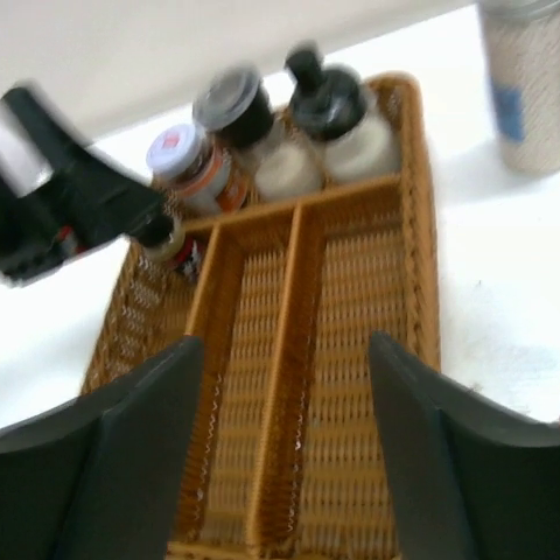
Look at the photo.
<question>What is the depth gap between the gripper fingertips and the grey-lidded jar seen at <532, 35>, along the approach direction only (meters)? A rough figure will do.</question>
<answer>Approximately 0.20 m</answer>
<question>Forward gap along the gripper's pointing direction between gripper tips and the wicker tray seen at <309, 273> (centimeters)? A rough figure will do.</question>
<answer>Approximately 17 cm</answer>
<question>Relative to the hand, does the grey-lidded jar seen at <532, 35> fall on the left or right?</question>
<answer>Right</answer>
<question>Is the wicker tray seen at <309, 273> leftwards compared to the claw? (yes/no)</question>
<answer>No</answer>
